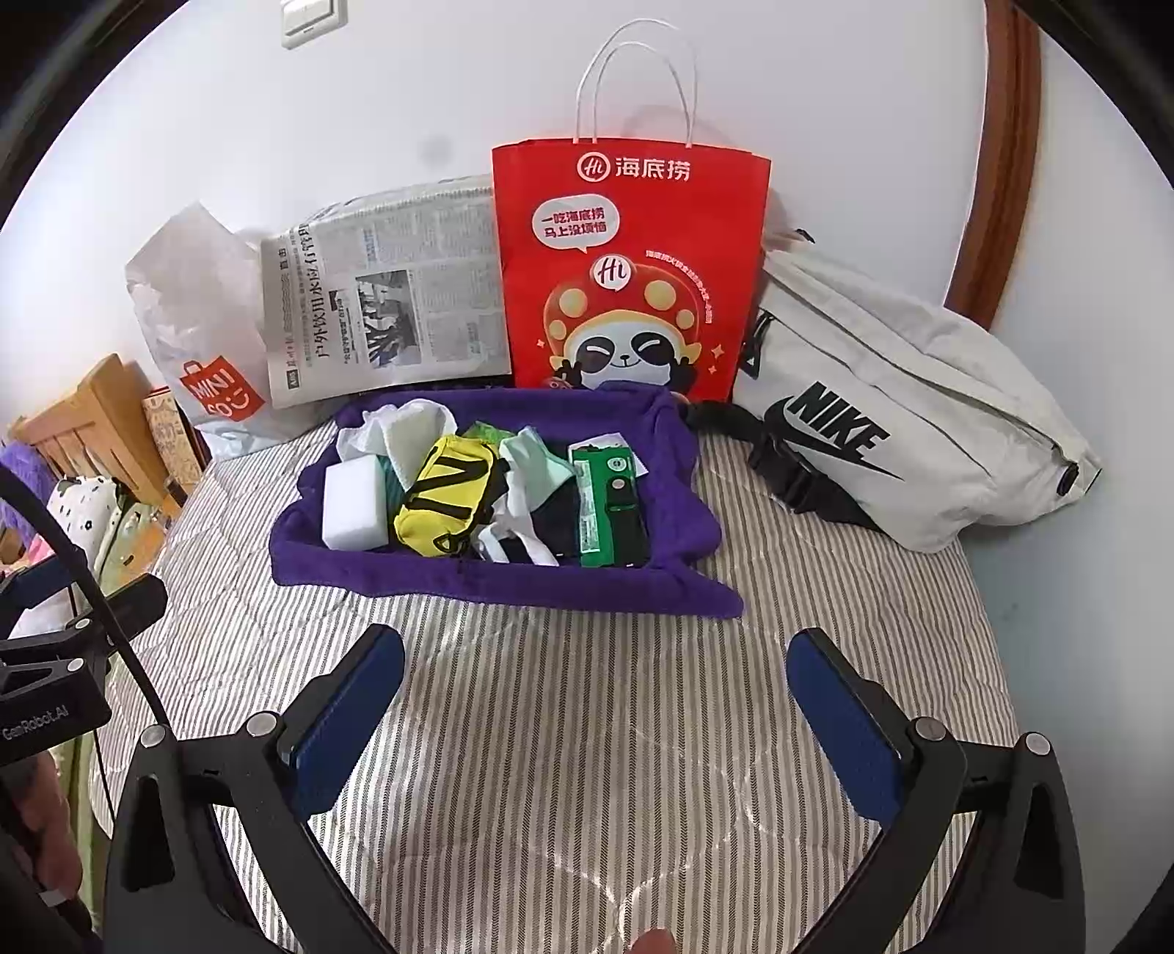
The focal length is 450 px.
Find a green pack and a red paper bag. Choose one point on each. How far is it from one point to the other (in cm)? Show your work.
Green pack: pixel (610, 500), depth ~ 37.8 cm
Red paper bag: pixel (630, 271), depth ~ 36.2 cm
Difference in the image plane ~ 20.3 cm
Depth difference = 37.8 - 36.2 = 1.6 cm
Total distance = sqrt(difference in the image plane**2 + depth difference**2) = sqrt(20.3**2 + 1.6**2) = 20.4 cm
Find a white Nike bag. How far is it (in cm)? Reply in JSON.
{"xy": [901, 440], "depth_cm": 30.8}
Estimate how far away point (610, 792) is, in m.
0.239
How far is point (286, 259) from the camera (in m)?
0.340
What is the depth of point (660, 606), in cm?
31.7
